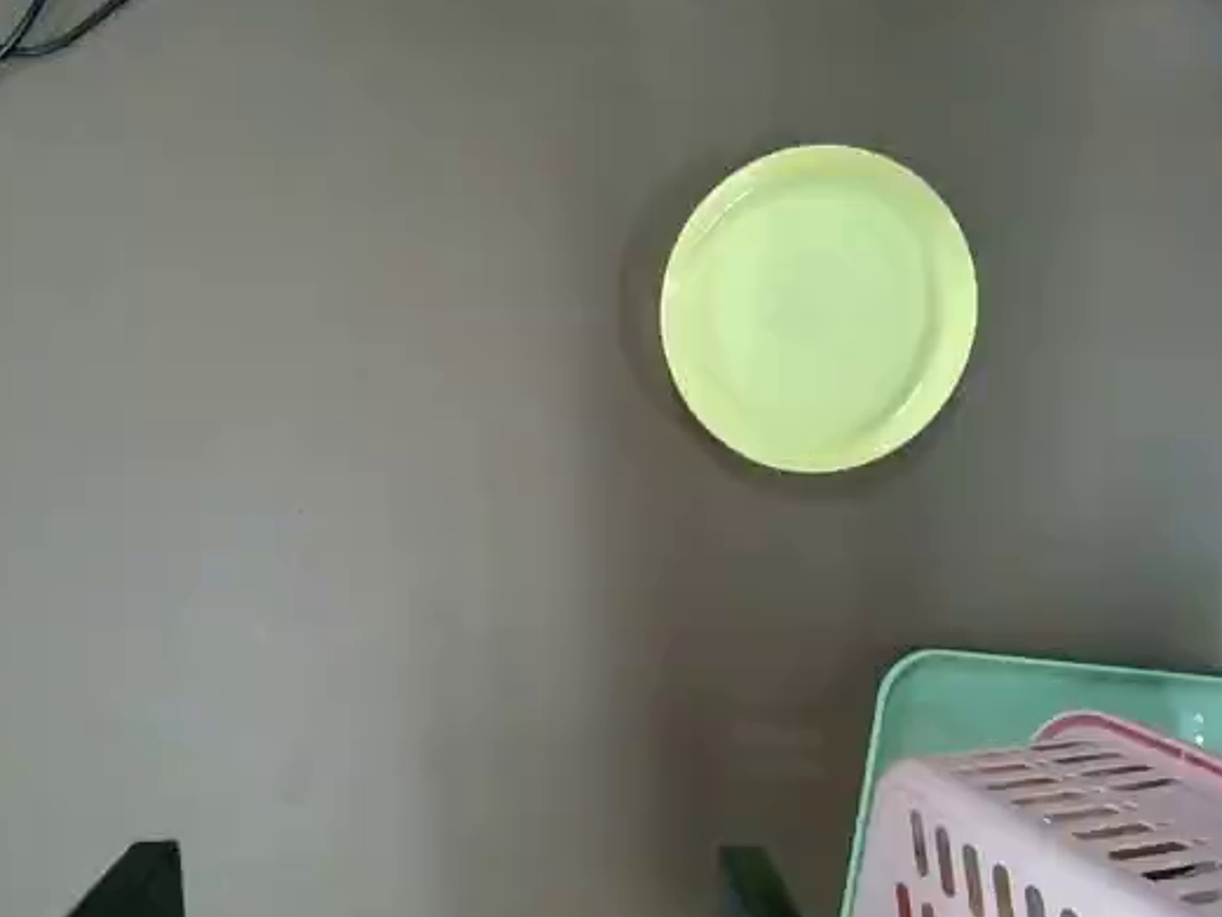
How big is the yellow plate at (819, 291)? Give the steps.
Actual span ≈ 18.5 cm
Edge pixels: (819, 146), (819, 470)
Span in pixels = 470 − 146 = 324 px
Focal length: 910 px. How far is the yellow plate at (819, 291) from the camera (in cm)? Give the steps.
Depth = focal length × actual span ÷ span in pixels = 910 × 18.5 ÷ 324 = 52.0 cm
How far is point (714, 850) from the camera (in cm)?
58.5
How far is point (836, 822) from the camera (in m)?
0.58
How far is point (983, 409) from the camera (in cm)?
55.3
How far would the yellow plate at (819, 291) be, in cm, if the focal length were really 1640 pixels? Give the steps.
Depth = focal length × actual span ÷ span in pixels = 1640 × 18.5 ÷ 324 = 93.6 cm
